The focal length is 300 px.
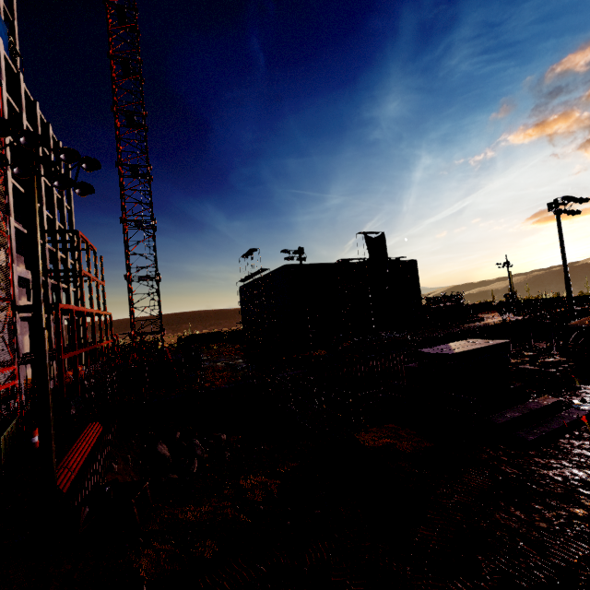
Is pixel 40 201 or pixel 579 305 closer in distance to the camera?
pixel 40 201

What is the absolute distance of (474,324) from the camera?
49.2 meters

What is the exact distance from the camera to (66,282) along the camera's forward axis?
118 ft

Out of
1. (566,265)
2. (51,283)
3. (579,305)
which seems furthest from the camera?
(579,305)

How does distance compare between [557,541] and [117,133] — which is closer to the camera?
[557,541]

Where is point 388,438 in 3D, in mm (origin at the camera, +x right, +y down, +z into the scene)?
(3682, 5641, 11609)

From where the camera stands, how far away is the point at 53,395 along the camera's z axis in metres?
27.4

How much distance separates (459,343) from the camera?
1475 centimetres

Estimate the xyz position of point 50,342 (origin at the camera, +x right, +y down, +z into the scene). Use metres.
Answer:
(-26.17, 5.08, 31.55)

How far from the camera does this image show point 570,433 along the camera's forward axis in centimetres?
1056

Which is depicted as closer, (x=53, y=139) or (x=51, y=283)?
(x=51, y=283)

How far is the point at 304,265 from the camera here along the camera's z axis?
135 ft

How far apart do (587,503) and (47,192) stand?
52.1 meters

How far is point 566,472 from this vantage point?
340 inches

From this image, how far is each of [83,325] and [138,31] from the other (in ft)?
98.8

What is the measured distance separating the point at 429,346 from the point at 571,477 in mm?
36367

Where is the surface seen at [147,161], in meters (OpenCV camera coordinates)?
(-13.41, -12.07, 26.73)

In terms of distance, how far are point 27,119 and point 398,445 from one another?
51.0 m

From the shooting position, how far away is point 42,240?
1261 inches

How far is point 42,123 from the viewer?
1433 inches

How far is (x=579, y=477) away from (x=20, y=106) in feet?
155

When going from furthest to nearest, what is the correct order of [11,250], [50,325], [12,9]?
[12,9] > [50,325] > [11,250]

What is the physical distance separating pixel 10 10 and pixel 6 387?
52876 millimetres
